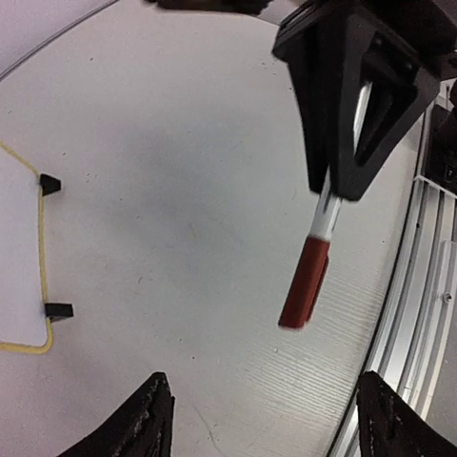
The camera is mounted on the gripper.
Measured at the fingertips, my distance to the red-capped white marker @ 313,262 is 0.062 meters.
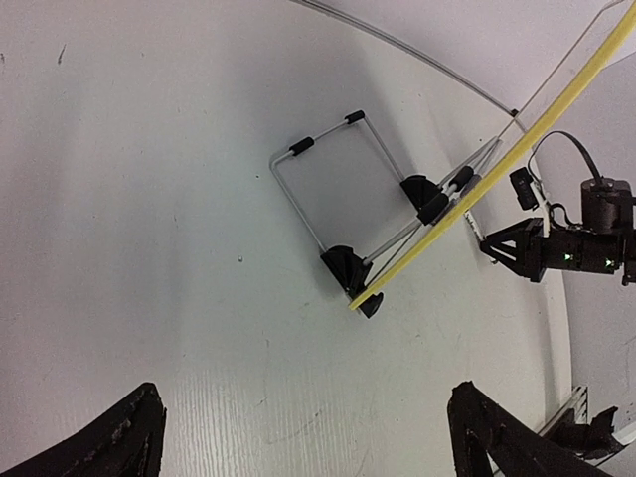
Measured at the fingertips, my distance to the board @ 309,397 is 0.202 meters.
